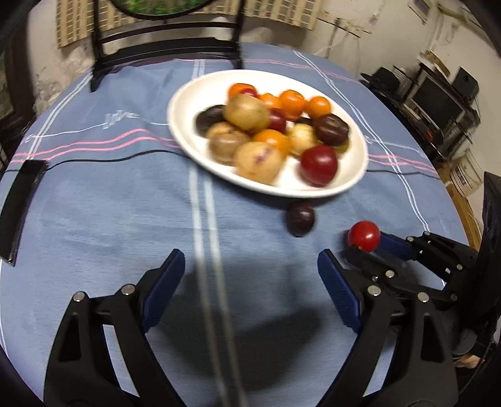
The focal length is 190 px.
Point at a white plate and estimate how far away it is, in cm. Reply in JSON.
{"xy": [204, 92], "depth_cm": 23.7}
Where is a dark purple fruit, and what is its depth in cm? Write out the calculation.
Location: (300, 215)
Opposite edges: (285, 219), (315, 218)
Apparent size = √((315 - 285)² + (219 - 218)²) = 30 px
Actual size ≈ 2.5 cm
Depth = focal length · actual size / apparent size = 190 · 2.5 / 30 = 15.8 cm
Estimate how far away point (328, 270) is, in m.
0.095
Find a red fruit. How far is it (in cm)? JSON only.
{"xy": [319, 161], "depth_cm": 17.0}
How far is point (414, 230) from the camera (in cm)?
19.5
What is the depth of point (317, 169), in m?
0.172
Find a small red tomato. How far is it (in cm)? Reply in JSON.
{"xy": [364, 235], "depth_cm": 14.1}
